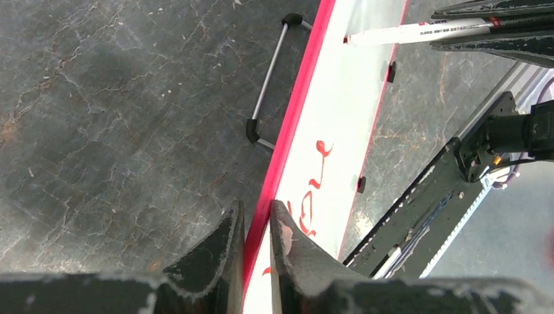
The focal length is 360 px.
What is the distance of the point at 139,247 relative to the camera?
322mm

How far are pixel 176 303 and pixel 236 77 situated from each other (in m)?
0.35

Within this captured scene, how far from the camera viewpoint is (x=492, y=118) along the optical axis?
0.62 metres

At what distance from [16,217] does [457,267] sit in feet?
2.01

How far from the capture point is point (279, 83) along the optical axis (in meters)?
0.41

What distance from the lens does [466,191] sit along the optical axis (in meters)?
0.60

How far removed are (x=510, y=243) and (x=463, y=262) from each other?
0.506 feet

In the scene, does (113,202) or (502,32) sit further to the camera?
(113,202)

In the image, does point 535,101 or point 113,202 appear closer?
point 113,202

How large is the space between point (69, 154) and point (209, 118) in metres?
0.13

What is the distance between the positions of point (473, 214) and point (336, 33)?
550 millimetres

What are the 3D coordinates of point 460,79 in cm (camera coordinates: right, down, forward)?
(30.1, -12.7, 59.6)

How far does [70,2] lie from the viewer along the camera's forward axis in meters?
0.29

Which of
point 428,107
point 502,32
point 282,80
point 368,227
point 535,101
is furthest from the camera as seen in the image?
point 535,101

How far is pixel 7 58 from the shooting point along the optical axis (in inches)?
10.56

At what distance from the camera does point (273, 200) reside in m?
0.14

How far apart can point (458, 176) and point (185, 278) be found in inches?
23.83

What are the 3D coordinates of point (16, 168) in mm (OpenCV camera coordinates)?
(-207, 9, 270)

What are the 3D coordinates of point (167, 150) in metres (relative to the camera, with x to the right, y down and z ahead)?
(-0.105, -0.007, 0.336)

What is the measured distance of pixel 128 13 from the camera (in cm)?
31.7

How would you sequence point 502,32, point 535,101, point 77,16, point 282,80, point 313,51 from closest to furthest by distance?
point 313,51, point 502,32, point 77,16, point 282,80, point 535,101

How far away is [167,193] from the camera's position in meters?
0.34

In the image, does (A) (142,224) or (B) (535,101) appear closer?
(A) (142,224)
